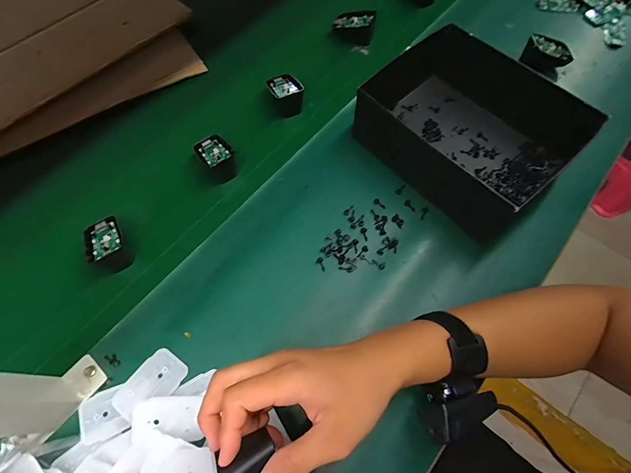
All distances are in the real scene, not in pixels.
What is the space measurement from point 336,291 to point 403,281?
0.260 ft

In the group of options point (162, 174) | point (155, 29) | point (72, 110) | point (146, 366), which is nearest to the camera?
point (146, 366)

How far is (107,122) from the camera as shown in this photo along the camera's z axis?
1.732ft

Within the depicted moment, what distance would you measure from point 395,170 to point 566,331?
260 millimetres

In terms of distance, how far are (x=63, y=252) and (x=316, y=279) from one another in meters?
0.326

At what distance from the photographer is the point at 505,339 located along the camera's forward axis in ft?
1.047

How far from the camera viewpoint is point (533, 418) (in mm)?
1022

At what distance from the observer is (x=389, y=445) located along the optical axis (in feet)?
1.138

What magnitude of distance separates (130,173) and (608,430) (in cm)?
131.6

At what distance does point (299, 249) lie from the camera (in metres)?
0.430

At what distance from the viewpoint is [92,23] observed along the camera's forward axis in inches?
23.96

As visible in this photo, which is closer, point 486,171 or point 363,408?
point 363,408

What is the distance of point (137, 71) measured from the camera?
1.910 ft

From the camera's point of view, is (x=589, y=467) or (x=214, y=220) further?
(x=589, y=467)

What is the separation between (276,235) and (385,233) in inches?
5.35

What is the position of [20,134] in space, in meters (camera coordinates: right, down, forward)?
(-0.437, -0.152, 0.521)

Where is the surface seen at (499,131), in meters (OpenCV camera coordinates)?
(0.265, -0.152, 0.506)

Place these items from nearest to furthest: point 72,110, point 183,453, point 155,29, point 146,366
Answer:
point 183,453 → point 146,366 → point 72,110 → point 155,29

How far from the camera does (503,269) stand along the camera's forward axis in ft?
1.352

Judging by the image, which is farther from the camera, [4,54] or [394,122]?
[4,54]

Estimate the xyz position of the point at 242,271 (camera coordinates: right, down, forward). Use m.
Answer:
(-0.088, 0.042, 0.420)

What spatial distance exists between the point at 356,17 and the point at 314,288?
483 mm

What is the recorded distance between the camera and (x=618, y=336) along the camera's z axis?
0.299m
